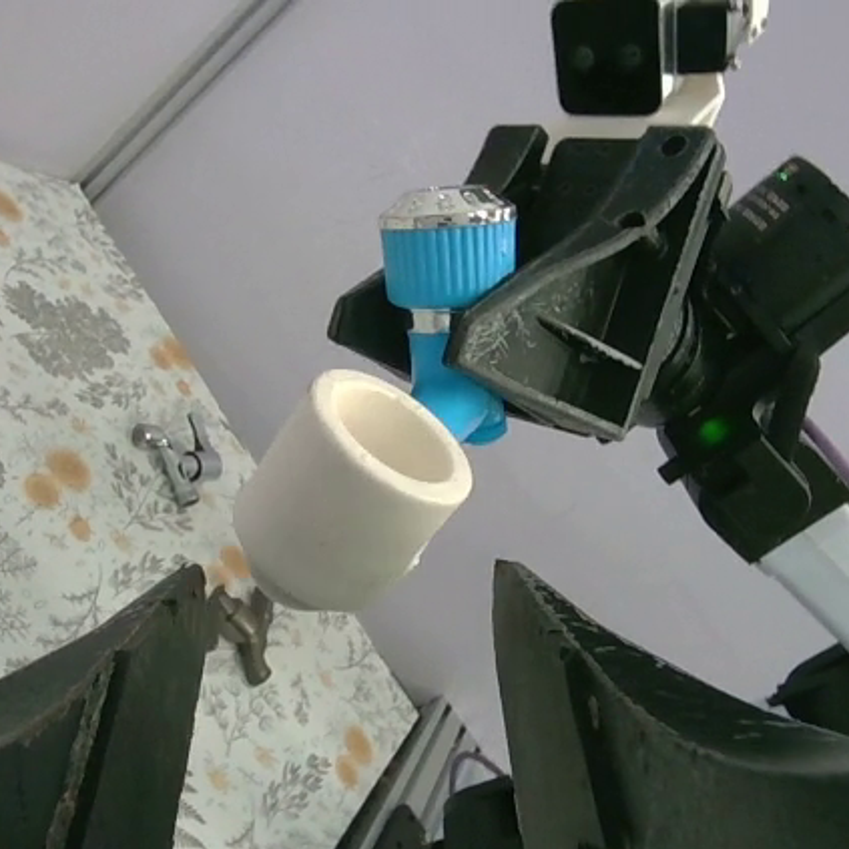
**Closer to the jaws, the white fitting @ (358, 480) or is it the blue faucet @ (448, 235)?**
the white fitting

